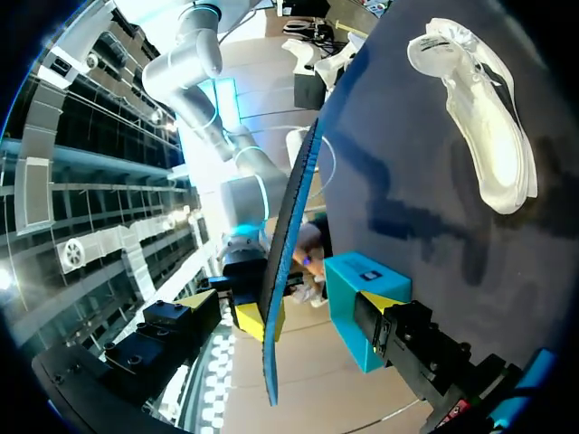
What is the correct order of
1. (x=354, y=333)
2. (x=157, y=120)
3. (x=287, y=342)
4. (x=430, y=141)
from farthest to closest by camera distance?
(x=157, y=120)
(x=287, y=342)
(x=354, y=333)
(x=430, y=141)

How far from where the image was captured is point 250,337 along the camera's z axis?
85.09 inches

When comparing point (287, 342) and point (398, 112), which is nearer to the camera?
point (398, 112)

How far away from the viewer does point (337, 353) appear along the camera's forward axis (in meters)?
1.69

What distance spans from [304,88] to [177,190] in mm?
6392

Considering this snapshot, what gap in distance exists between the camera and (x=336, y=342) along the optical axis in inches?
73.81

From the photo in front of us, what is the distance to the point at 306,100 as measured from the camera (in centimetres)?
138.6

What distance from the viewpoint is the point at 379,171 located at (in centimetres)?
47.7

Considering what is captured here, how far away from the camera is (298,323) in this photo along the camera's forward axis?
2293mm

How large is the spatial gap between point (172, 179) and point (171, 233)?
75.58 inches

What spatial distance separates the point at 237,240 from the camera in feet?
1.05

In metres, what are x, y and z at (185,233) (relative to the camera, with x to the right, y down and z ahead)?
(-3.746, 0.446, 6.345)

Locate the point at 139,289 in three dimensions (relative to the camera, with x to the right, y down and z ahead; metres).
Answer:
(-3.616, 1.668, 3.426)

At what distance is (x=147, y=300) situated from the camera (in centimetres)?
352.1

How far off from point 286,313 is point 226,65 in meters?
3.31

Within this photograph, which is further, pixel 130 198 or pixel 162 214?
pixel 162 214

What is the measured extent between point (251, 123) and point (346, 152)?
1.65 meters

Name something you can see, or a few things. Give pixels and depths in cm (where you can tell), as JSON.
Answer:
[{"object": "insole", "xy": [288, 244], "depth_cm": 9.5}, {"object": "shoe", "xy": [479, 117]}]
